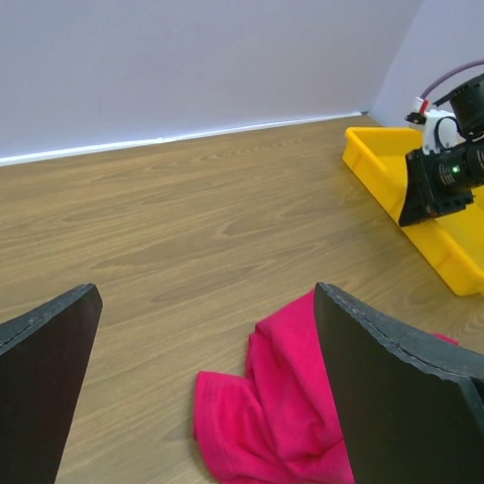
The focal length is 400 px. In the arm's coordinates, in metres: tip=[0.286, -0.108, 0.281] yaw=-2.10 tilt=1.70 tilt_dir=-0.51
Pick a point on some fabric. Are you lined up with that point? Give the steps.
Fabric: at (266, 428)
Going straight down, the gripper lands: below the picture
Error right in the picture ≈ 0.085 m
Error up in the picture ≈ 0.044 m
Picture right, in the arm's axes = (cos(yaw), sin(yaw)) = (cos(-2.10), sin(-2.10)) = (-0.505, -0.863)
Picture up, in the arm's axes = (-sin(yaw), cos(yaw)) = (0.863, -0.505)
Move = error right × picture right + error up × picture up = 0.085 × (-0.505, -0.863) + 0.044 × (0.863, -0.505) = (-0.005, -0.096) m
Target = tip + move = (0.286, -0.108) + (-0.005, -0.096) = (0.281, -0.204) m
Length of the move = √((-0.005)² + (-0.096)²) = 0.096 m
Lined up (within 0.02 m)? 0.096 ≥ 0.02, so no
